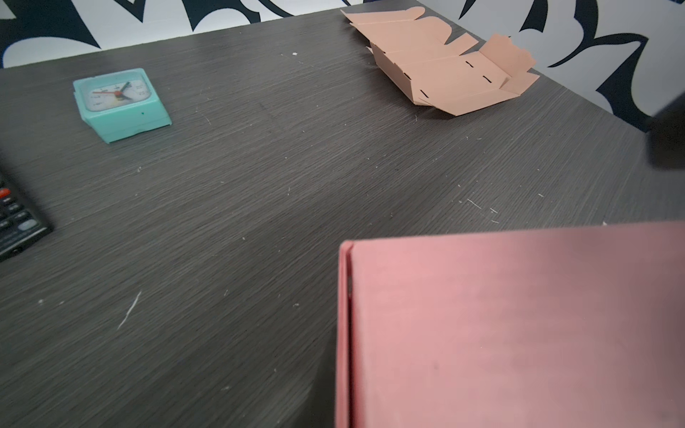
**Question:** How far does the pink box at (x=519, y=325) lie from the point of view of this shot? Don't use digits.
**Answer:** five centimetres

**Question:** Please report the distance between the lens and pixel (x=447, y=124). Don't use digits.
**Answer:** thirty-three centimetres

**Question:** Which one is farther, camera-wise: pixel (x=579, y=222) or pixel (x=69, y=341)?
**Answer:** pixel (x=579, y=222)

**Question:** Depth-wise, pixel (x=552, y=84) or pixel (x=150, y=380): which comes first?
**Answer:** pixel (x=150, y=380)

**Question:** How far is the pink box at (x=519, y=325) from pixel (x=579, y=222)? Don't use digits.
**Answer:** thirty-one centimetres

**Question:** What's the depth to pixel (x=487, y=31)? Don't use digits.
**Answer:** fifty-five centimetres

